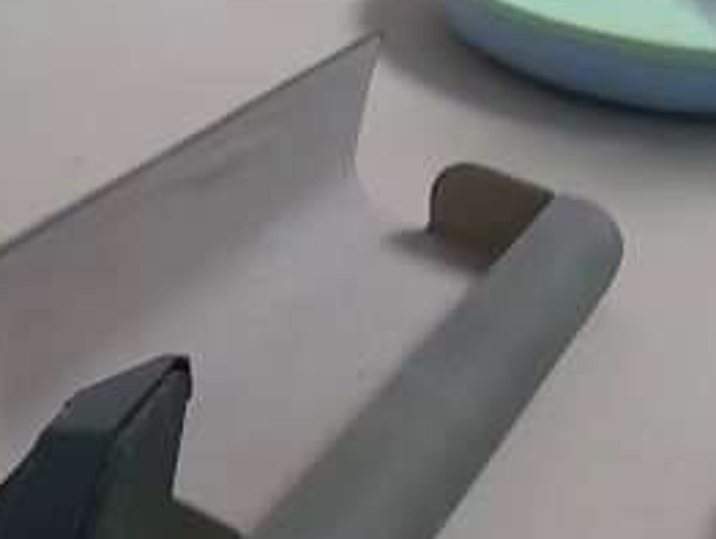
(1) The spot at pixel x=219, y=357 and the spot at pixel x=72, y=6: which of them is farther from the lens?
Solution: the spot at pixel x=72, y=6
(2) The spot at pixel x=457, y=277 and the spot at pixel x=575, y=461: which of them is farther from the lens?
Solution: the spot at pixel x=457, y=277
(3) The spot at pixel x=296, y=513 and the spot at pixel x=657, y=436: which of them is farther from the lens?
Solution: the spot at pixel x=657, y=436
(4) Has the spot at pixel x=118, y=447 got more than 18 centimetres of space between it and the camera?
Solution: nope
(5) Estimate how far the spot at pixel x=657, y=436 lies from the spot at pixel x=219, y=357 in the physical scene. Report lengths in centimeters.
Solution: 10.9 centimetres
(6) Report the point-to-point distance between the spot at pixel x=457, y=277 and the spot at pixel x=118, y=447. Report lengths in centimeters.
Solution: 20.8 centimetres
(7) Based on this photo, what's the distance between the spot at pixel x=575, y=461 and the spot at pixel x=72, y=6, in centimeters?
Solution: 28.7 centimetres
